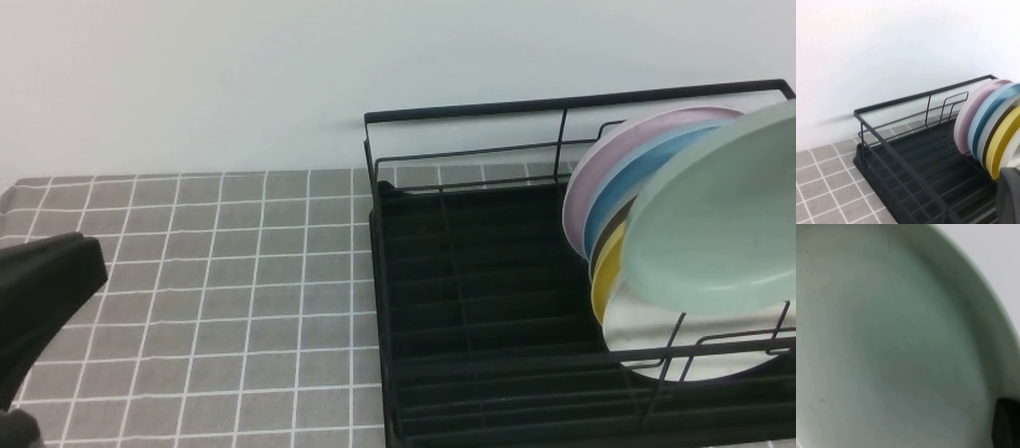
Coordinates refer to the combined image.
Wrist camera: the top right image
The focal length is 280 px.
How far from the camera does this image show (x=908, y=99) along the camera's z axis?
1.969ft

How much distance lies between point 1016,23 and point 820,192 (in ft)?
1.976

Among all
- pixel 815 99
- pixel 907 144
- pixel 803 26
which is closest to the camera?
pixel 803 26

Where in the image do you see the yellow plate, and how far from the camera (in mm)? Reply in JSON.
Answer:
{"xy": [1010, 135], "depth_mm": 501}

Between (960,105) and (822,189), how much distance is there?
437 millimetres

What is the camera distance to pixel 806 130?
1.882 ft

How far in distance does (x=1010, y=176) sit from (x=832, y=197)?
1.556 ft

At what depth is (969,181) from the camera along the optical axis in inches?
22.77

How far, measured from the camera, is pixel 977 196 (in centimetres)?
54.9

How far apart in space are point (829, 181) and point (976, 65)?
1.492 ft

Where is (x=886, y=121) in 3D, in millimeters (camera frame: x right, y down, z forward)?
(-52, 21, 678)

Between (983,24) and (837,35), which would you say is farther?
(983,24)

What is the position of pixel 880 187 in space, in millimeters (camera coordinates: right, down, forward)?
(-51, 142, 529)

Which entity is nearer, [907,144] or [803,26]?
[803,26]

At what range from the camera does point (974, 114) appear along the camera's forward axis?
56.9cm

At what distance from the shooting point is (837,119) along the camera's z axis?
59.8cm

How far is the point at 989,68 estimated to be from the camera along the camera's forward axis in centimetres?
76.8

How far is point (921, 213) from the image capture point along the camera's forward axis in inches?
19.85
